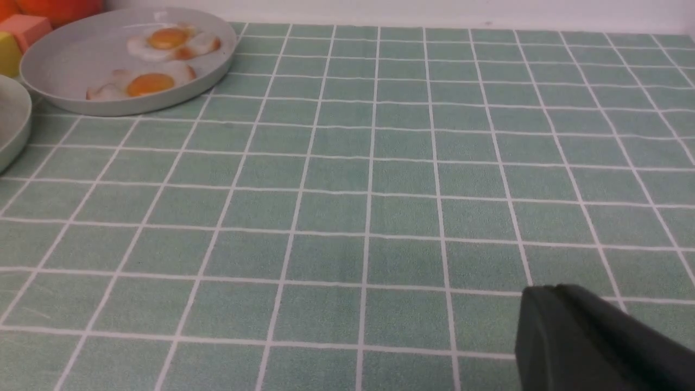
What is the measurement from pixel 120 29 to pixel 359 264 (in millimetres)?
394

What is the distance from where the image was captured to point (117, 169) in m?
0.362

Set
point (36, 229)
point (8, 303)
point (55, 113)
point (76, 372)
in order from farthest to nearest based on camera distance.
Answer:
point (55, 113)
point (36, 229)
point (8, 303)
point (76, 372)

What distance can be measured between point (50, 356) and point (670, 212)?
15.10 inches

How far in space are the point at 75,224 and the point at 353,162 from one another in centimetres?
19.2

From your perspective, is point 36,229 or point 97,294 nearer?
point 97,294

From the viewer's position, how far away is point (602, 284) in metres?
0.289

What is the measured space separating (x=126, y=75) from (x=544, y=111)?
37.0 cm

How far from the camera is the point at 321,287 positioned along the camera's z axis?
0.285 metres

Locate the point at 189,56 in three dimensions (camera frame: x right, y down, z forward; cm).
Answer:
(-16.1, -14.2, 47.4)

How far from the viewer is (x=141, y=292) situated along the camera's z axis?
28.2 centimetres

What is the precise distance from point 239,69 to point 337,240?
0.798 ft

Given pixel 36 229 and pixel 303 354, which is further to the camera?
pixel 36 229

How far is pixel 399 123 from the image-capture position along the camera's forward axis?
1.342 ft

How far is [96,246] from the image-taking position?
0.307 metres

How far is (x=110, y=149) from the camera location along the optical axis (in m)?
0.379

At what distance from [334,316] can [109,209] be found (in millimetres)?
174

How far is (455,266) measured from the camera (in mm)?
297

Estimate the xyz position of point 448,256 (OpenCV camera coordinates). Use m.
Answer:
(0.056, 0.032, 0.304)

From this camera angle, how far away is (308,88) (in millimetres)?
449

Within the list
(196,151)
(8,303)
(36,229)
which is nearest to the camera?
(8,303)

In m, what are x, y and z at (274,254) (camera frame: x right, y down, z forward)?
(-0.051, 0.031, 0.303)

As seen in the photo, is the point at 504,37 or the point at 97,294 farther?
the point at 504,37
